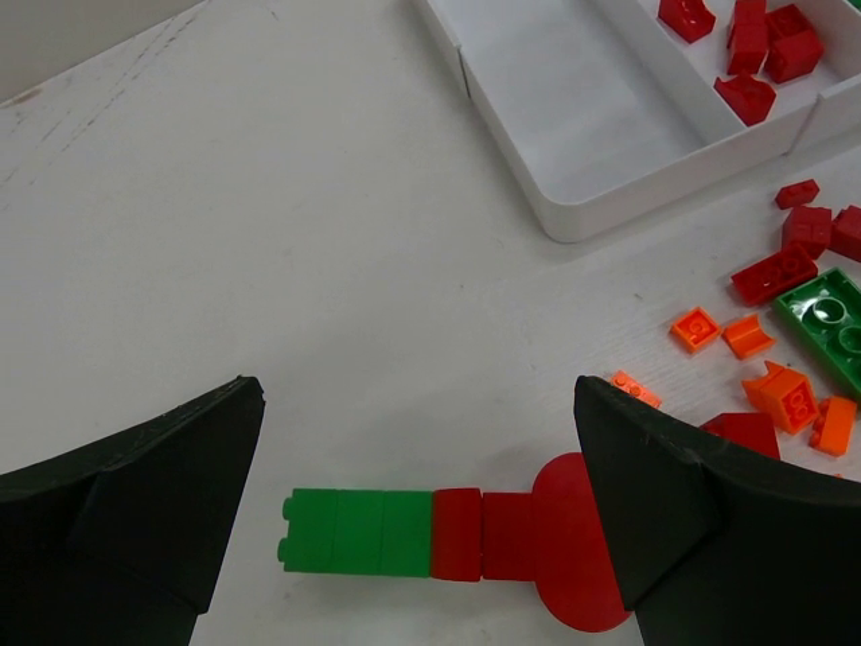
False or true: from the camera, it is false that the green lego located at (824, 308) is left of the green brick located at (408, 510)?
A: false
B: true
B
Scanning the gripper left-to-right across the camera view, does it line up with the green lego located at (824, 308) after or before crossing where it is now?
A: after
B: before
A
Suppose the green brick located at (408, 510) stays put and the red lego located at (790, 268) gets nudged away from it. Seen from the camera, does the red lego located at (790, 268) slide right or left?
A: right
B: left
A
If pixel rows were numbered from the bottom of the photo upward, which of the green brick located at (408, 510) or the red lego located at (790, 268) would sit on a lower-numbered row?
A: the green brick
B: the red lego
A
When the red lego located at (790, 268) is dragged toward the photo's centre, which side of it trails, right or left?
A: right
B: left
A
